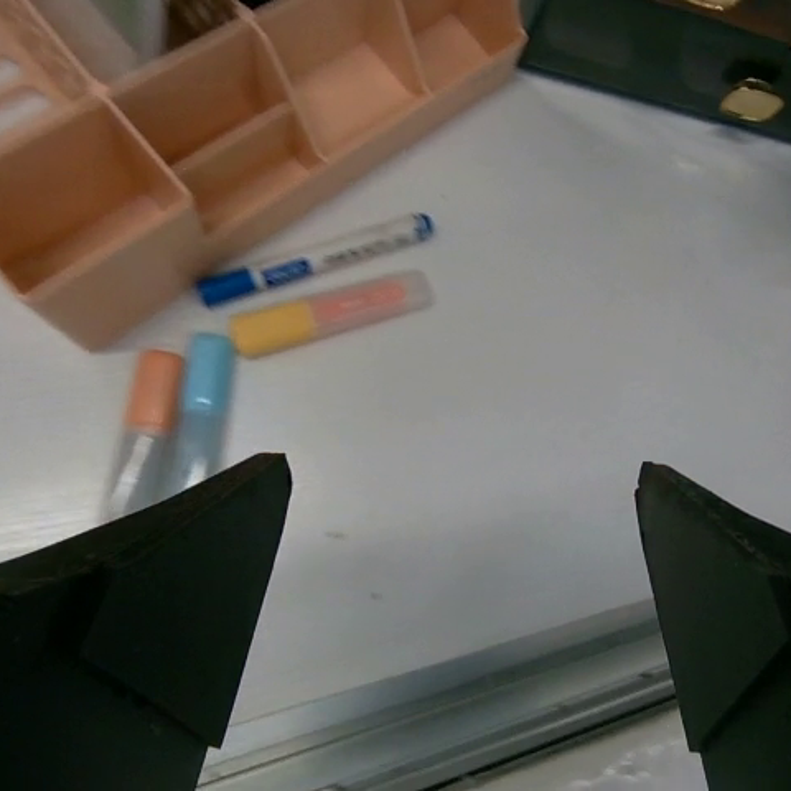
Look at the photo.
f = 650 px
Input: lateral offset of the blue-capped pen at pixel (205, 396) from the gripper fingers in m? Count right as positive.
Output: -0.144
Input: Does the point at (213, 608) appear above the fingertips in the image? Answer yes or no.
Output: no
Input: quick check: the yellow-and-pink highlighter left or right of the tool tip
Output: left
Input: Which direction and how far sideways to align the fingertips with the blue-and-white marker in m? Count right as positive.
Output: -0.095
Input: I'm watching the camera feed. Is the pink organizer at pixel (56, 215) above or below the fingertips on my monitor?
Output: above
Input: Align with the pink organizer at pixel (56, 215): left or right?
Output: left
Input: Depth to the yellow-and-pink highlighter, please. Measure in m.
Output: 0.370
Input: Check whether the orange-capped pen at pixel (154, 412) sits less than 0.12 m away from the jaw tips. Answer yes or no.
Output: no
